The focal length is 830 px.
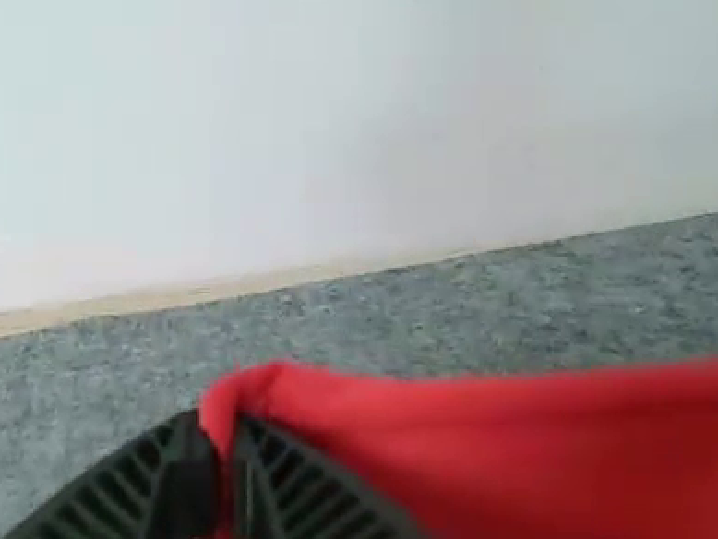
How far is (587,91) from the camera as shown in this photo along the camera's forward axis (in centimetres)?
31.2

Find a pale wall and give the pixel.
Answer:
(235, 34)

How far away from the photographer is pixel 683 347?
12.61 inches

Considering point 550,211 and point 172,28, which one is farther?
point 550,211

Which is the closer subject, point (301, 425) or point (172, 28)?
point (301, 425)

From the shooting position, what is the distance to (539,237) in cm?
36.0

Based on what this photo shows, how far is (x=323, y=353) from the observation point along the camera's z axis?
33.3cm

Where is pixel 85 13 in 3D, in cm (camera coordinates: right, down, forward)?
(-9.0, -8.4, 26.9)

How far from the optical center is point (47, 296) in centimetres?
35.8

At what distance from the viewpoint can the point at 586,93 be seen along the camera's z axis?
31.3cm

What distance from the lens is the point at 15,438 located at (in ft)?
1.06

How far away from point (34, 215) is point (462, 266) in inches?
7.00

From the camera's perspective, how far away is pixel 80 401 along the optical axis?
330mm

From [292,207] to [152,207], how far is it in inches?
2.23

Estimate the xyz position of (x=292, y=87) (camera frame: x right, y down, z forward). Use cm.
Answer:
(-2.4, -6.5, 29.7)

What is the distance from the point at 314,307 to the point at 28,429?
0.13 metres

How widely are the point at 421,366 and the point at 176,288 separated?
0.373 ft

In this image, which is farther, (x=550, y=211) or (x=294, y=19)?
(x=550, y=211)
